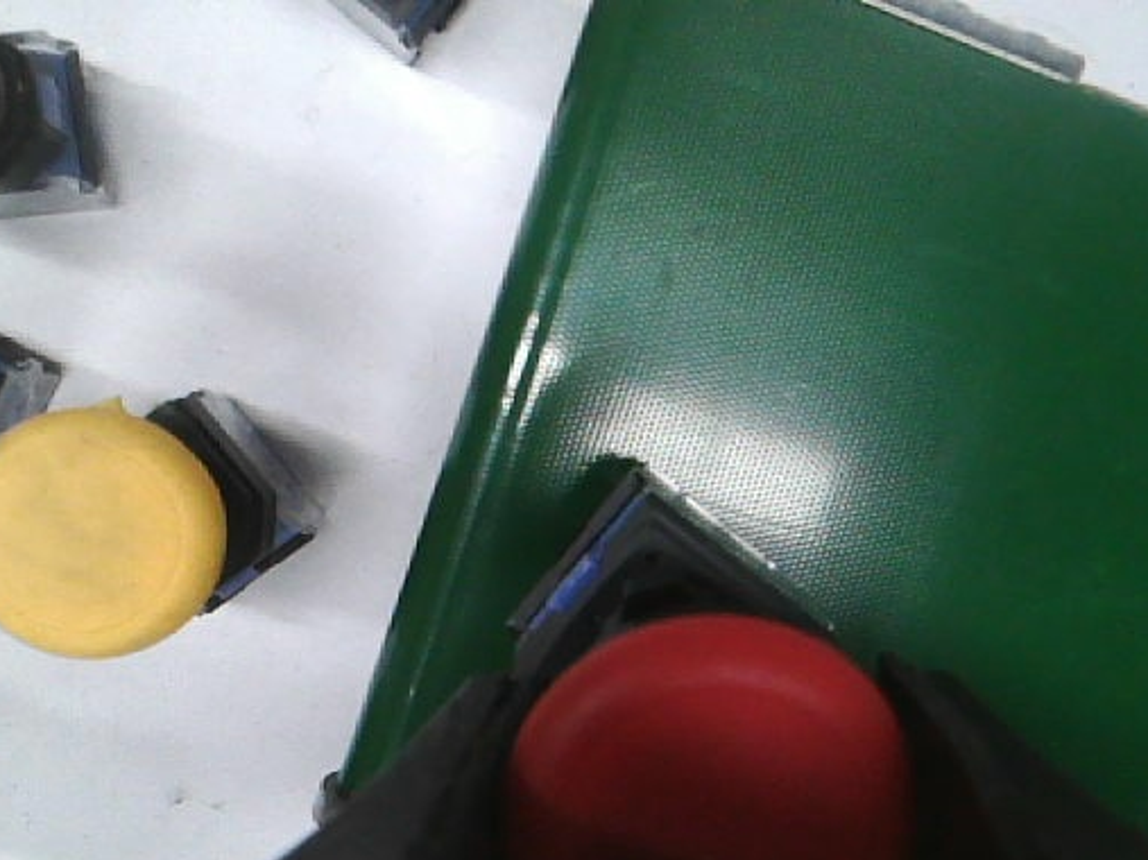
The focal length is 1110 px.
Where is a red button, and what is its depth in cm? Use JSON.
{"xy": [709, 813], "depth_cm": 10.1}
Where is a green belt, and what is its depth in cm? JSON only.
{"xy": [1040, 408], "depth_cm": 19.0}
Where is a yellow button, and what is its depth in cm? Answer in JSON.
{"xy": [93, 528], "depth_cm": 16.9}
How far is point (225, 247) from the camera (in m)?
0.24
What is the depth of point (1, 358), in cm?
21.4
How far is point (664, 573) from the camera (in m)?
0.14
